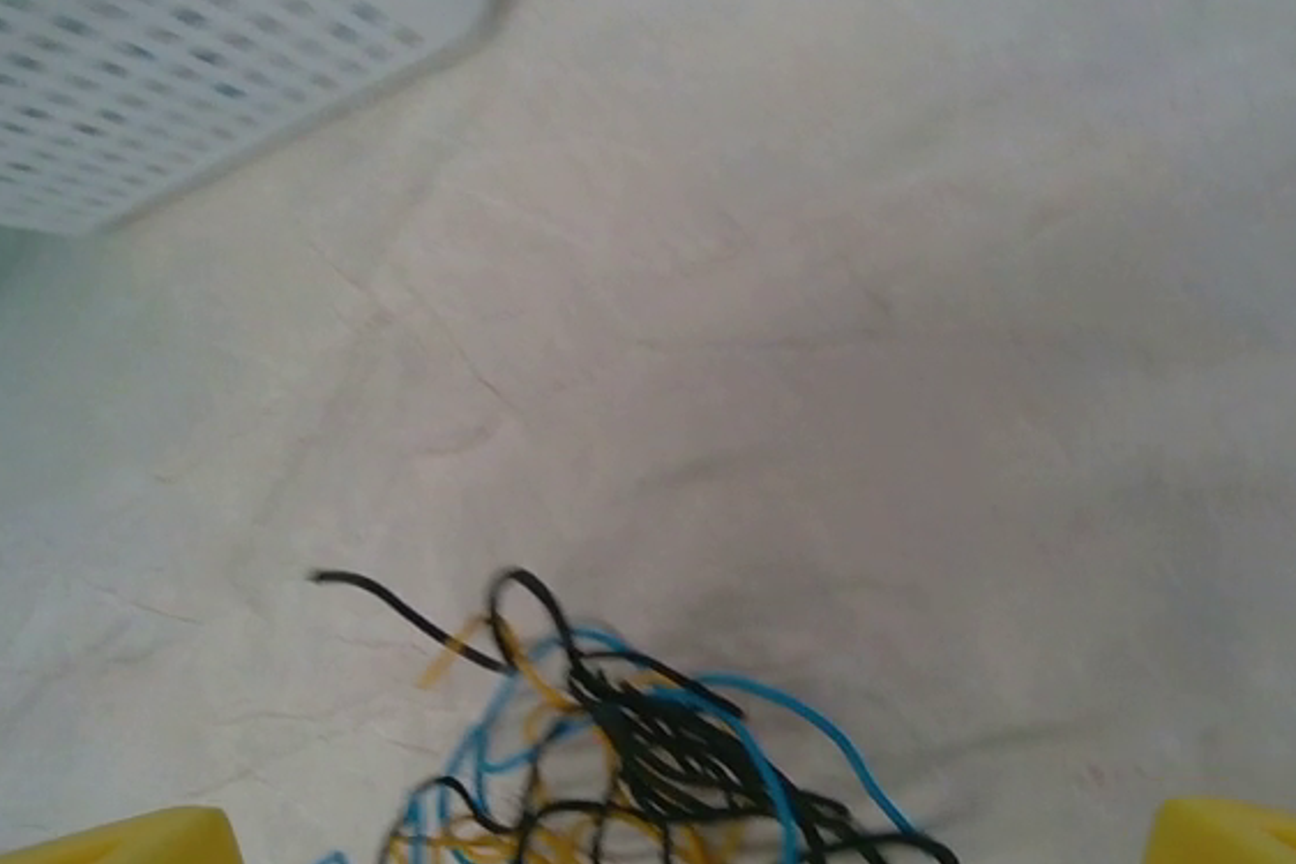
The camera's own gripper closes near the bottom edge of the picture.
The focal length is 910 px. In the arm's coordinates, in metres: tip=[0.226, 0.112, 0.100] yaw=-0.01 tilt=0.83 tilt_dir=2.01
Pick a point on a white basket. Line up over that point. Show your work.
White basket: pixel (176, 67)
Spot straight below the gripper: (891, 803)
Error right in the image ≈ -0.159 m
Error up in the image ≈ 0.184 m
Image right, in the arm's axes = (cos(yaw), sin(yaw)) = (cos(-0.01), sin(-0.01)) = (1.000, -0.010)
Image up, in the arm's axes = (-sin(yaw), cos(yaw)) = (0.010, 1.000)
Move = error right · image right + error up · image up = -0.159 · (1.000, -0.010) + 0.184 · (0.010, 1.000) = (-0.157, 0.186) m
Target = tip + move = (0.226, 0.112) + (-0.157, 0.186) = (0.069, 0.298) m
Length of the move = √((-0.157)² + 0.186²) = 0.243 m
Already lined up (within 0.02 m)? 0.243 ≥ 0.02, so no
